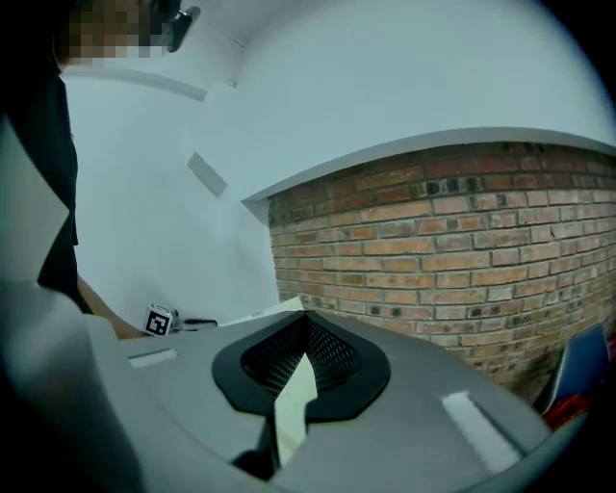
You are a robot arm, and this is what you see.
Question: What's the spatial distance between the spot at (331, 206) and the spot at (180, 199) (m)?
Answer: 0.695 meters

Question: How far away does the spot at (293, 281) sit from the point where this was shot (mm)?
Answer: 713 millimeters

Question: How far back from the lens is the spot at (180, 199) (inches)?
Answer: 21.1 inches

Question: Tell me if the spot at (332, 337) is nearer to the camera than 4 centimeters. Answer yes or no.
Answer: no

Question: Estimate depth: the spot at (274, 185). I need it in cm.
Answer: 53.3 centimeters

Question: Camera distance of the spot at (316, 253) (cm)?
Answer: 62.4 centimeters

